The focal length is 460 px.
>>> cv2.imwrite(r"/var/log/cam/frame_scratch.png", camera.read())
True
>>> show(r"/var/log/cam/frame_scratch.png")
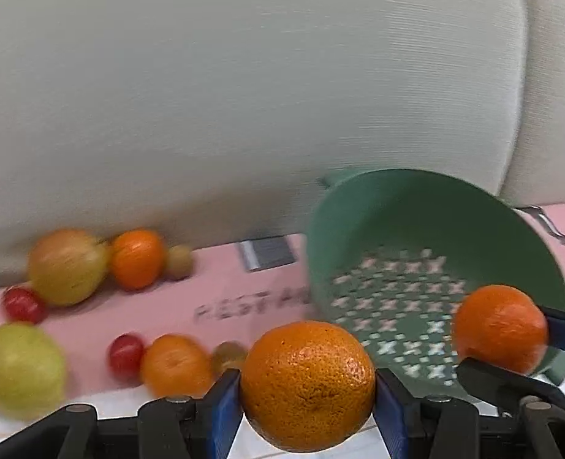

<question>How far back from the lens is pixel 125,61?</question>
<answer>That's 11.3 inches.</answer>
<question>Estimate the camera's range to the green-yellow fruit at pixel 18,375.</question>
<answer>Around 8.9 inches.</answer>
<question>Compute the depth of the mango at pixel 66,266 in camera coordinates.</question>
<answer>Estimated at 11.8 inches.</answer>
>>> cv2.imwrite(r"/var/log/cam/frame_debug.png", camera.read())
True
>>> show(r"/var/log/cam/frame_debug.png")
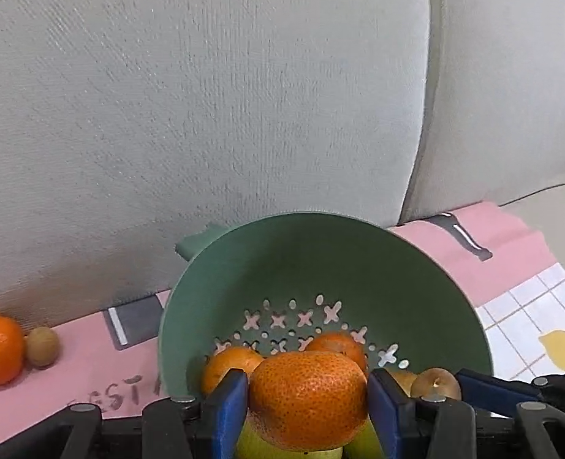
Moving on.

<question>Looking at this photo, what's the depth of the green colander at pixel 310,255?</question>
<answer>About 12.0 inches.</answer>
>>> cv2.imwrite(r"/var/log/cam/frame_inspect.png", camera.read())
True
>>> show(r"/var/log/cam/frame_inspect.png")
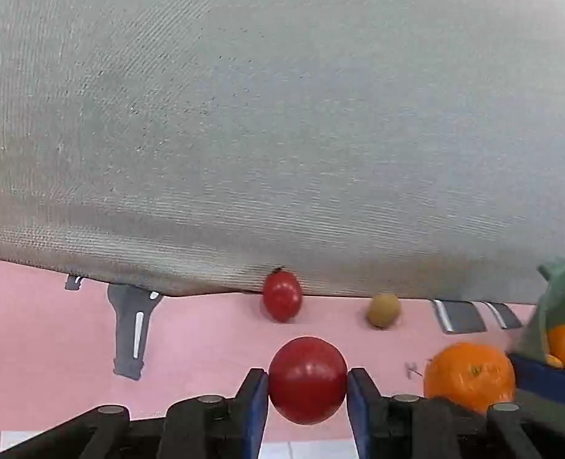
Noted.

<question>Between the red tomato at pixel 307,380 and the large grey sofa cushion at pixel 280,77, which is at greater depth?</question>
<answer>The large grey sofa cushion, it's more distant.</answer>
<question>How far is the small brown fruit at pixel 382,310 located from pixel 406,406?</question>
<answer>Best guess: 8.9 inches.</answer>
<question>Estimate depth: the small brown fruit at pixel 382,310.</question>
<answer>Its depth is about 12.5 inches.</answer>
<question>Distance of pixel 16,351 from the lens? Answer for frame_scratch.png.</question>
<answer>9.0 inches.</answer>
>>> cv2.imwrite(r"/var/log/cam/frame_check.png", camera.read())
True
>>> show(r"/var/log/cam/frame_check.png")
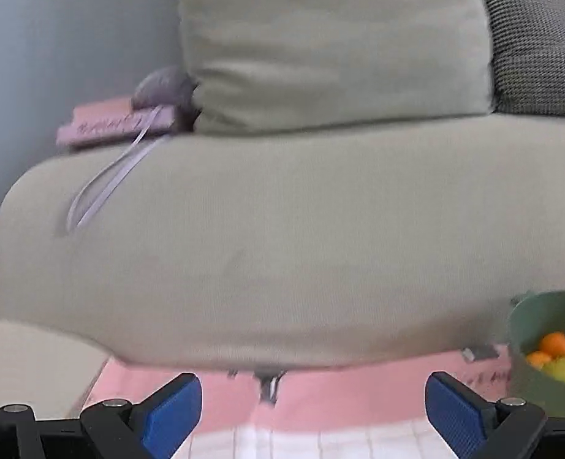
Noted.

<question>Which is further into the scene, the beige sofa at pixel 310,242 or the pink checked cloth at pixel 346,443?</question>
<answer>The beige sofa is the farther one.</answer>
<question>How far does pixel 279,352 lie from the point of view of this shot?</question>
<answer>I'd estimate 20.0 inches.</answer>
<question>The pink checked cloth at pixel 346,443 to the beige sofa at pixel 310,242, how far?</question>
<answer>Just about 8.8 inches.</answer>
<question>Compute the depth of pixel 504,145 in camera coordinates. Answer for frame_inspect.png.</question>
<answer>That's 11.9 inches.</answer>
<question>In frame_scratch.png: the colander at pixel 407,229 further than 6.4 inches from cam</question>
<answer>yes</answer>
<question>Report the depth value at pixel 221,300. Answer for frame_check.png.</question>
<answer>It's 20.1 inches away.</answer>
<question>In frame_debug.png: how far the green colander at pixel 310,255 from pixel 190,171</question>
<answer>Roughly 3.8 inches in a straight line.</answer>
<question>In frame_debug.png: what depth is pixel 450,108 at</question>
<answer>It's roughly 15.4 inches from the lens.</answer>
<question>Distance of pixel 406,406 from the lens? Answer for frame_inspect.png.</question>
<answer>Roughly 3.8 inches from the viewpoint.</answer>
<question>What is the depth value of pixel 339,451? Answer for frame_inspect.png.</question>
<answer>Roughly 9.2 inches from the viewpoint.</answer>
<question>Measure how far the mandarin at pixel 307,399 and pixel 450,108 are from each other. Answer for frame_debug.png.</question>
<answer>Roughly 13.7 inches.</answer>
